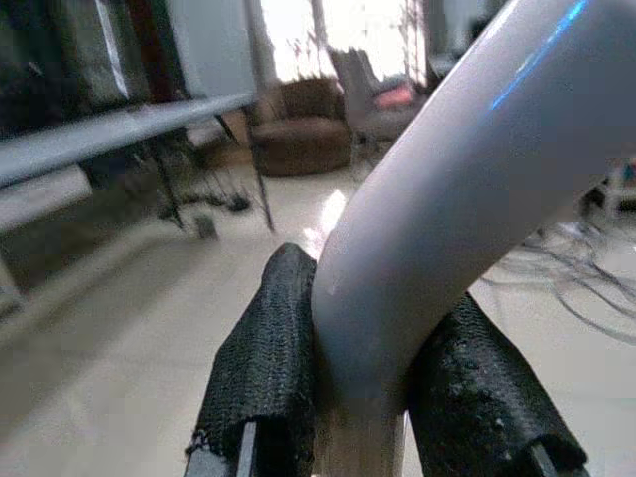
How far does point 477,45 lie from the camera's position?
0.07m

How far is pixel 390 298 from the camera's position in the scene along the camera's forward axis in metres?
0.06

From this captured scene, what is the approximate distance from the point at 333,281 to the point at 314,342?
1.1cm

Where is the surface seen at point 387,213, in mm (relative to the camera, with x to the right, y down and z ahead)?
(10, -4, 61)

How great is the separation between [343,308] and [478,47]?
0.05 meters

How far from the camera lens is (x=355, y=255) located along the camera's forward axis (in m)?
0.06

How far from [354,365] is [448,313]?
18mm

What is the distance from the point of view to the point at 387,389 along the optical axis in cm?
7.0

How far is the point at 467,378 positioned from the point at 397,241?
0.85 inches

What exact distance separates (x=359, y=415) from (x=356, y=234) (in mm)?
34

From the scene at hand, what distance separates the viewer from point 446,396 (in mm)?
59

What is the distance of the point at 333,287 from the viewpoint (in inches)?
2.62

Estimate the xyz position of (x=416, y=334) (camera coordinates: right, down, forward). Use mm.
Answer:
(15, 15, 64)

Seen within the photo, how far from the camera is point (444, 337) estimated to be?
0.07 metres

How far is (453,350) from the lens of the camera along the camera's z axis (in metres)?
0.06

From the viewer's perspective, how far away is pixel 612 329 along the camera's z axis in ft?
3.45

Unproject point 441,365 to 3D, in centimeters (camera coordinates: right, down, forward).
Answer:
(1.9, 1.9, 6.2)
